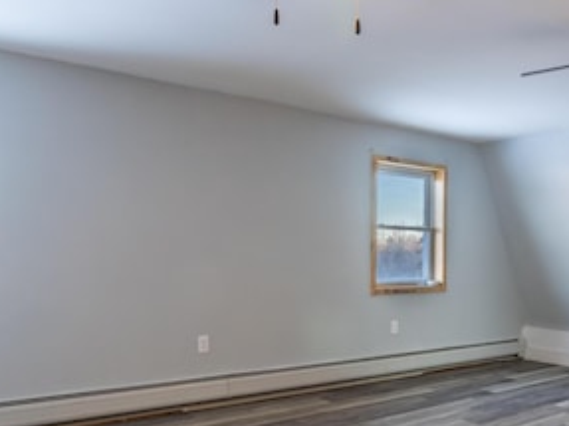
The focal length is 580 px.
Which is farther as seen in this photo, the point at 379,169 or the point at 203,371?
the point at 379,169

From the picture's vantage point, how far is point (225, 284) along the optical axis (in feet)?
15.1

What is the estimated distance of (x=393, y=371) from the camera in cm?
536

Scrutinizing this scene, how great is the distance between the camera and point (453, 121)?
518 cm

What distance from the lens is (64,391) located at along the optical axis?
13.0ft

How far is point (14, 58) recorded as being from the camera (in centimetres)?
405

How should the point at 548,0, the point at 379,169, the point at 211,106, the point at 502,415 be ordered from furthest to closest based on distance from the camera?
the point at 379,169, the point at 211,106, the point at 502,415, the point at 548,0

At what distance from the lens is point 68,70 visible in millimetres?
4198

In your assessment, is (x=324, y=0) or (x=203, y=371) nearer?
(x=324, y=0)

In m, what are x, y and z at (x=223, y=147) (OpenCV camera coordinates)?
(-0.44, -0.48, 4.69)

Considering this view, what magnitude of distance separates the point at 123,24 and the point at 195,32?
1.22 feet

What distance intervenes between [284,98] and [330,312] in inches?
71.9

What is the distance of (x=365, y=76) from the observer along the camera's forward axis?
13.4ft

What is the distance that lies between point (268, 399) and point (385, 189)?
231 centimetres

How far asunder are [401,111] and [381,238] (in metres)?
1.22

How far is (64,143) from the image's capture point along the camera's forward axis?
13.6 ft

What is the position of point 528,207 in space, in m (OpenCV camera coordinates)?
(2.52, -0.06, 5.76)

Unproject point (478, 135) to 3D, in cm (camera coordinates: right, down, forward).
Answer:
(192, -75, 565)

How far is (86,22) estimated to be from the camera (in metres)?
3.46

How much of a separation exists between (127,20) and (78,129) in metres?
1.07

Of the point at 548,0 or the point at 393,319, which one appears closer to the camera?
the point at 548,0

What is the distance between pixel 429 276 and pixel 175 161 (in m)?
2.83

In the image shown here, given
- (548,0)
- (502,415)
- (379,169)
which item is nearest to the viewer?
(548,0)
